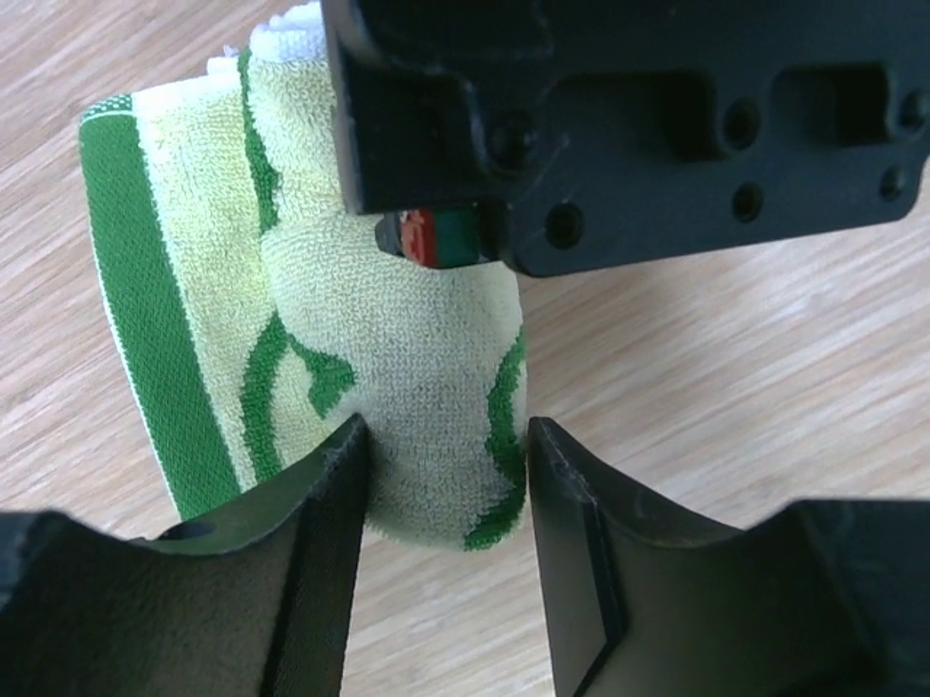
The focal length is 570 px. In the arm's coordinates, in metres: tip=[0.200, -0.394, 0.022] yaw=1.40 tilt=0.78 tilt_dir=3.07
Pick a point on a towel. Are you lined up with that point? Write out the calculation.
Towel: pixel (266, 325)
Going straight down, the gripper lands at: (453, 421)
Error right in the picture ≈ -0.046 m
Error up in the picture ≈ 0.025 m
Picture right, in the arm's axes = (cos(yaw), sin(yaw)) = (cos(1.40), sin(1.40)) = (0.170, 0.985)
Picture up, in the arm's axes = (-sin(yaw), cos(yaw)) = (-0.985, 0.170)
Move = error right · picture right + error up · picture up = -0.046 · (0.170, 0.985) + 0.025 · (-0.985, 0.170) = (-0.032, -0.041) m
New position = tip + move = (0.200, -0.394) + (-0.032, -0.041) = (0.168, -0.435) m
Distance to move = √((-0.032)² + (-0.041)²) = 0.052 m
Lined up (within 0.02 m)? 0.052 ≥ 0.02, so no
